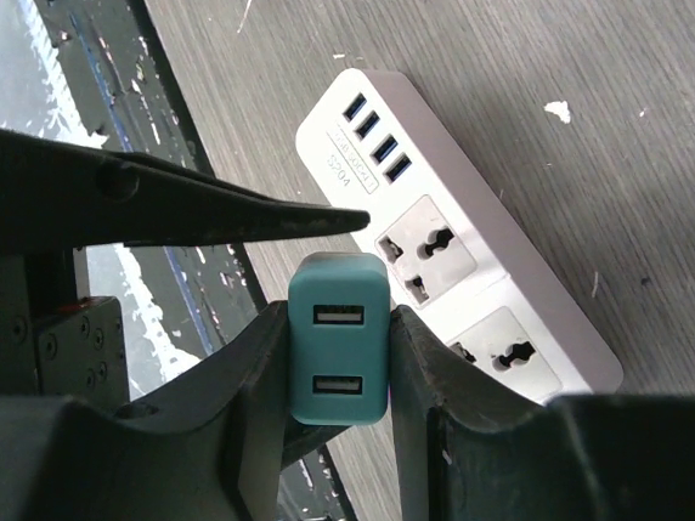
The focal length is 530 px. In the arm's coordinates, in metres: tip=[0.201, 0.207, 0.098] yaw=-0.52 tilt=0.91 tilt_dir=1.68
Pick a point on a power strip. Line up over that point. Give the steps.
Power strip: pixel (470, 275)
Going straight down, the gripper lands at: (439, 275)
Offset right in the picture ≈ 0.013 m
Offset up in the picture ≈ 0.002 m
Picture right, in the arm's axes = (cos(yaw), sin(yaw)) = (cos(-0.52), sin(-0.52)) = (0.868, -0.497)
Picture up, in the arm's axes = (-sin(yaw), cos(yaw)) = (0.497, 0.868)
Move = offset right × picture right + offset up × picture up = 0.013 × (0.868, -0.497) + 0.002 × (0.497, 0.868) = (0.012, -0.005) m
Goal = tip + move = (0.201, 0.207) + (0.012, -0.005) = (0.213, 0.202) m
Length of the move = √(0.012² + (-0.005)²) = 0.013 m
Lined up before the move (within 0.02 m)? 0.013 < 0.02, so yes
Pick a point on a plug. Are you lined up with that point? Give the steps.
Plug: pixel (338, 294)
Going straight down, the gripper lands at: (439, 275)
Offset right in the picture ≈ 0.012 m, after correcting for the viewing angle (in raw pixels, the point is left of the landing spot)
Offset up in the picture ≈ 0.011 m, after correcting for the viewing angle (in raw pixels, the point is below the landing spot)
Picture right, in the arm's axes = (cos(yaw), sin(yaw)) = (cos(-0.52), sin(-0.52)) = (0.868, -0.497)
Picture up, in the arm's axes = (-sin(yaw), cos(yaw)) = (0.497, 0.868)
Move = offset right × picture right + offset up × picture up = 0.012 × (0.868, -0.497) + 0.011 × (0.497, 0.868) = (0.016, 0.004) m
Goal = tip + move = (0.201, 0.207) + (0.016, 0.004) = (0.217, 0.211) m
Length of the move = √(0.016² + 0.004²) = 0.016 m
Lined up (within 0.02 m)? 0.016 < 0.02, so yes
